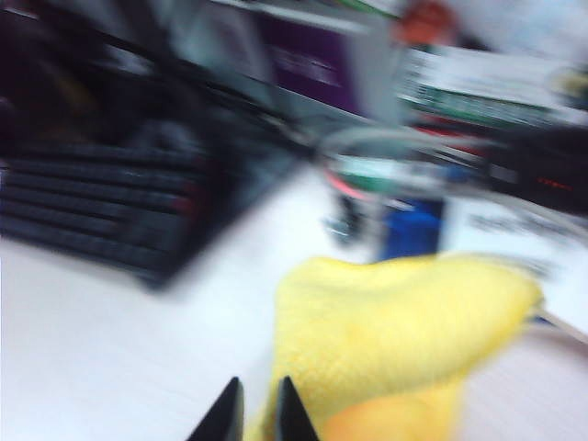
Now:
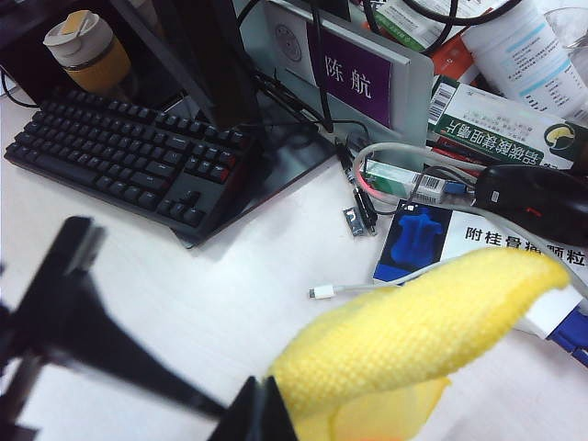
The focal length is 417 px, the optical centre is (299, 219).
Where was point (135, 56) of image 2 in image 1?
[87, 92]
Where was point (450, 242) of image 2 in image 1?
[454, 238]
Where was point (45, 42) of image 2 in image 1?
out of view
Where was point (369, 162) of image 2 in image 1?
[344, 158]
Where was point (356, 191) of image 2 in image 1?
[337, 195]
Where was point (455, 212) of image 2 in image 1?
[455, 201]
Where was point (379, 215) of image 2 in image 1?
[365, 219]
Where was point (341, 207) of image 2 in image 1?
[321, 216]
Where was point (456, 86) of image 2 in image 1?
[430, 51]
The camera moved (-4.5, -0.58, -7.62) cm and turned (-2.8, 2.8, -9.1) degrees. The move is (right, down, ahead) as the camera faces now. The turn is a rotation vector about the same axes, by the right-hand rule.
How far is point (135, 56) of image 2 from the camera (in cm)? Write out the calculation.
Match in image 1: (87, 92)
Lens distortion: small
Corrected for the turn = (87, 92) rotated by (2.8, -2.8, 9.1) degrees = (82, 31)
Disparity in x = 82 - 135 = -53 px
Pixels from centre = 82 - 299 = -217 px
Depth = (focal length · move right - pixels from centre · move ahead) / disparity = (417 · (-4.5) - (-217) · (-7.62)) / (-53) = (-1876.5 - 1653.54) / (-53) = -3530.04 / (-53) = 66.6 cm
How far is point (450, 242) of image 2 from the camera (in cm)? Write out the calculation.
Match in image 1: (454, 238)
Lens distortion: small
Corrected for the turn = (454, 238) rotated by (2.8, -2.8, 9.1) degrees = (428, 240)
Disparity in x = 428 - 450 = -22 px
Pixels from centre = 428 - 299 = 129 px
Depth = (focal length · move right - pixels from centre · move ahead) / disparity = (417 · (-4.5) - 129 · (-7.62)) / (-22) = (-1876.5 - (-982.98)) / (-22) = -893.52 / (-22) = 40.6 cm
